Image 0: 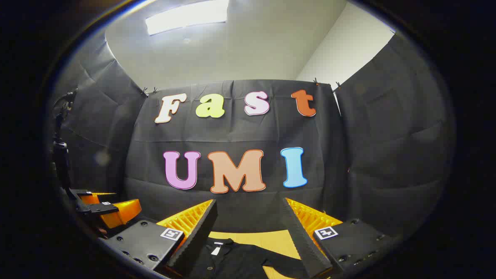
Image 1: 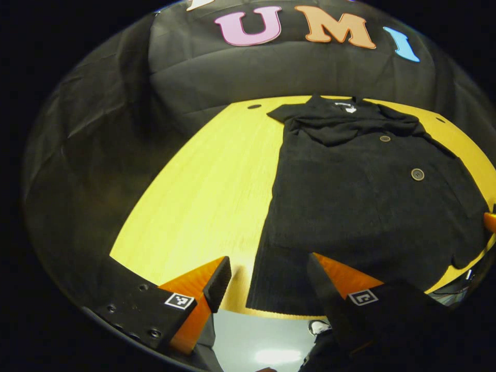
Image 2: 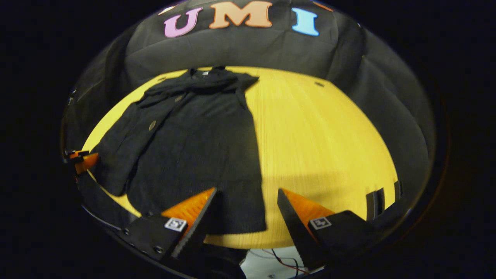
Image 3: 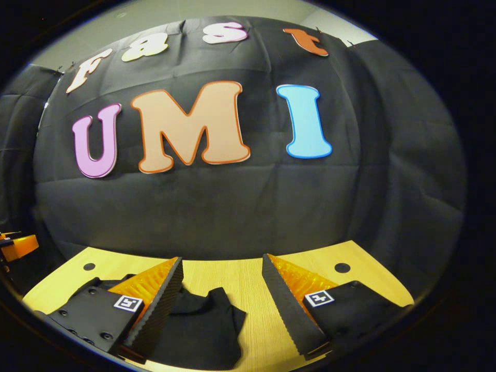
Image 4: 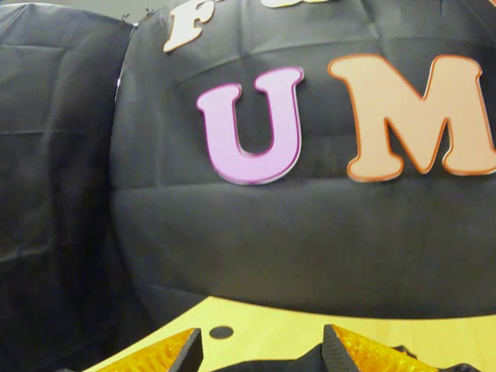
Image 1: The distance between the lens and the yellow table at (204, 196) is 23.0 cm.
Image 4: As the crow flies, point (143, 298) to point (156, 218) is 41.8 cm.
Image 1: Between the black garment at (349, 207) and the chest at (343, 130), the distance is 19.4 cm.
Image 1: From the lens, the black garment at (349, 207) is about 15.3 cm away.
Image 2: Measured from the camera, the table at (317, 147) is 21.7 cm away.
